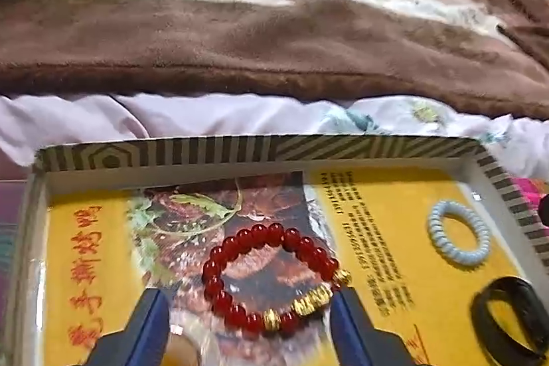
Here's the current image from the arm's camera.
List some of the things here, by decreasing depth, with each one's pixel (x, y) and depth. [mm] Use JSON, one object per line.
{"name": "light blue coil bracelet", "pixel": [473, 258], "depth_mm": 244}
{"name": "red bead bracelet", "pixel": [235, 315], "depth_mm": 197}

